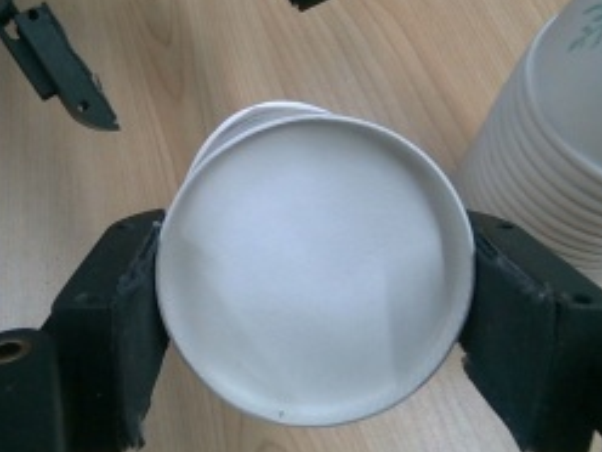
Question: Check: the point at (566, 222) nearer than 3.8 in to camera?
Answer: No.

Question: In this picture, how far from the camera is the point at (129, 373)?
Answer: 2.9 in.

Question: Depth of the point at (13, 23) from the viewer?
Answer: 5.7 in.

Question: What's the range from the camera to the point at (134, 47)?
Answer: 11.2 in.

